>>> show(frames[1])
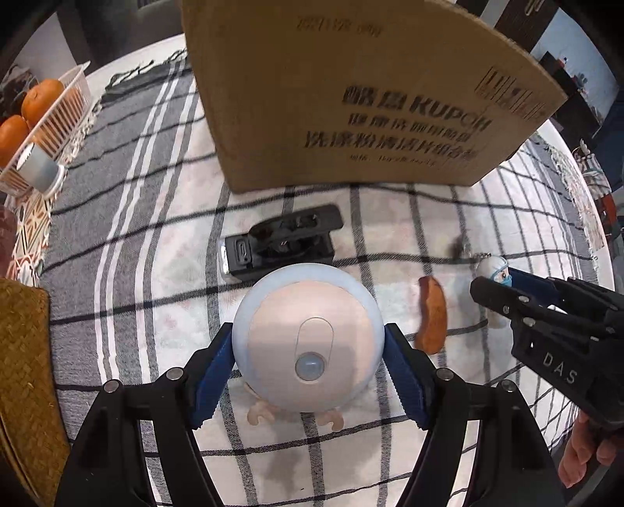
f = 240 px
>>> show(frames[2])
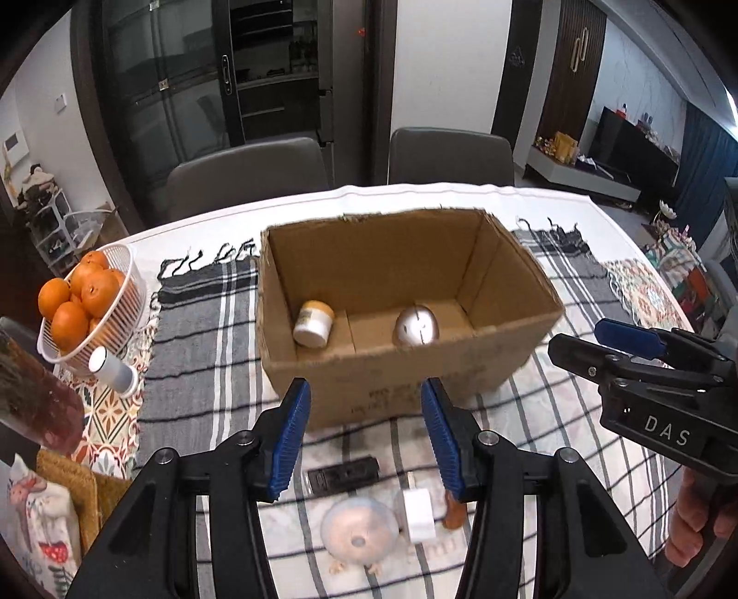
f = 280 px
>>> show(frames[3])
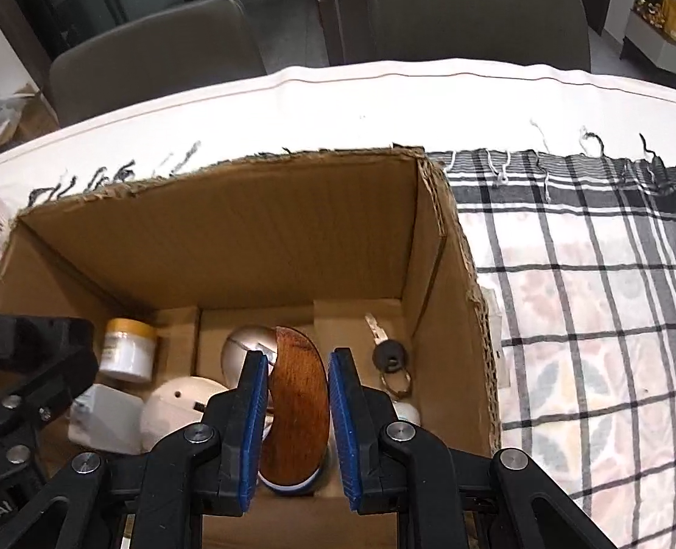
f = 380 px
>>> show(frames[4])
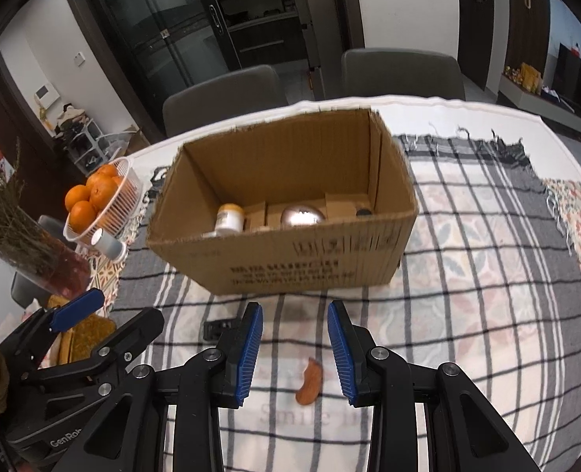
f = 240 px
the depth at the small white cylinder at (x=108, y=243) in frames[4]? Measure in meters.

0.376 meters

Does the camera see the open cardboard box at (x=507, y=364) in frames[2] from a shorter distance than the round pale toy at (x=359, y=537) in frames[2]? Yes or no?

no

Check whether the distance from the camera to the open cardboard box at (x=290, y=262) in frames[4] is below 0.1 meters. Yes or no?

no

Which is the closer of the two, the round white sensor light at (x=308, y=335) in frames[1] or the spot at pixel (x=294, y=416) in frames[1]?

the round white sensor light at (x=308, y=335) in frames[1]

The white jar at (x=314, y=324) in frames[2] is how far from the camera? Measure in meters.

0.302 meters

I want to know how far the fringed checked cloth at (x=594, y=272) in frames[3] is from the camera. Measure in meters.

0.274 meters

